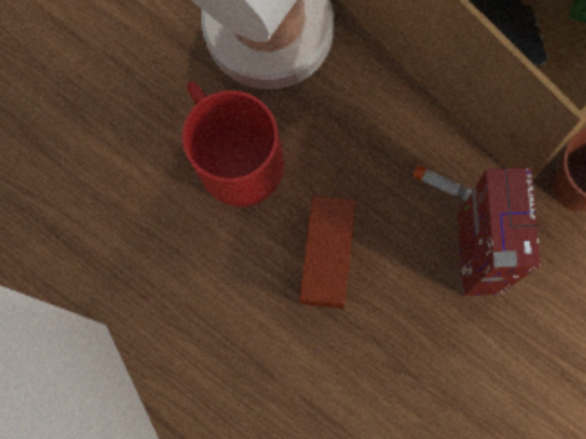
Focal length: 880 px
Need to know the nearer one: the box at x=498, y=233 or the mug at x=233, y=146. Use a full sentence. Measured from the camera, the closer of the box at x=498, y=233 and the mug at x=233, y=146 is the box.
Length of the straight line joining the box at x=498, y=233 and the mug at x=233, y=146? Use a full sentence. A string stretched from the box at x=498, y=233 to the mug at x=233, y=146 would measure 0.328 meters.
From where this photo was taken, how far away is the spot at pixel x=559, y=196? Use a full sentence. From the lens, the spot at pixel x=559, y=196 is about 0.890 meters away.
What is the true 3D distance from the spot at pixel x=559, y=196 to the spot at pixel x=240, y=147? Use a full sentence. Taking depth into account, the spot at pixel x=559, y=196 and the spot at pixel x=240, y=147 are 0.338 meters apart.
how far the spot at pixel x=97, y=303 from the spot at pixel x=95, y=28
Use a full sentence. The real-world distance between the spot at pixel x=97, y=303 and the spot at pixel x=95, y=28 is approximately 0.298 meters.
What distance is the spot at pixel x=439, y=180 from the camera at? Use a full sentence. The camera is separated from the spot at pixel x=439, y=180 by 0.905 meters.
